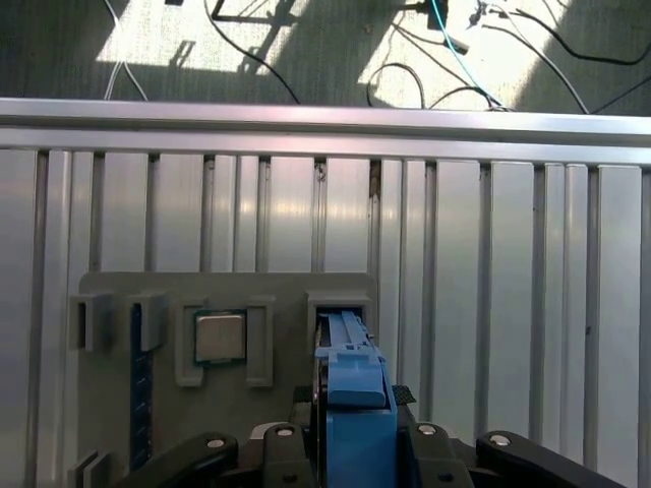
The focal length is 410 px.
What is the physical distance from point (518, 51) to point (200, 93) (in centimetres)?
91.6

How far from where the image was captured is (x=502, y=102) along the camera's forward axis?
1.148m

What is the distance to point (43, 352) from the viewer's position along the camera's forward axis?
285 millimetres

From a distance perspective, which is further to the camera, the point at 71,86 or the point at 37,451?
the point at 71,86

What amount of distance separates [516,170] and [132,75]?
116.4cm

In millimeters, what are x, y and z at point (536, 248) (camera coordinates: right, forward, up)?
(156, 294, 0)

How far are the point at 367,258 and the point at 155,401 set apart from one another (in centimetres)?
17.8

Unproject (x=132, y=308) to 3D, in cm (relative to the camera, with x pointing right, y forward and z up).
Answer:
(-12.0, 25.3, -3.8)

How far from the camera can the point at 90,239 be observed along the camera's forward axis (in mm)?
288

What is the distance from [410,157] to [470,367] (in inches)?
6.20

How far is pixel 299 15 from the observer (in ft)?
3.734

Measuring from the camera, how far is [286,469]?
90 mm

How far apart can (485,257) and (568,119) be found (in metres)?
0.117

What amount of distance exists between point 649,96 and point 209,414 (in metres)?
1.464

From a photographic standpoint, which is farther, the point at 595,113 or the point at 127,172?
the point at 595,113

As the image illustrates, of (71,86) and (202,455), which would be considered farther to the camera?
(71,86)

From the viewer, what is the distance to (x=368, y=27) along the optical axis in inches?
44.90

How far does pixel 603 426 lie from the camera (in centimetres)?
28.9

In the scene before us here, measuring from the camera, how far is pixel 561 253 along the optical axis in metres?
0.292

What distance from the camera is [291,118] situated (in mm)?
289

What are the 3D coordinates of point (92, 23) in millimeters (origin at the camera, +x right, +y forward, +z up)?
(-657, 1134, 640)

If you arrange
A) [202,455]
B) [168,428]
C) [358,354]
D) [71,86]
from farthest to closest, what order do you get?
1. [71,86]
2. [168,428]
3. [358,354]
4. [202,455]

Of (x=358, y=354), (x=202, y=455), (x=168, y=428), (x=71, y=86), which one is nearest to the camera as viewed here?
(x=202, y=455)
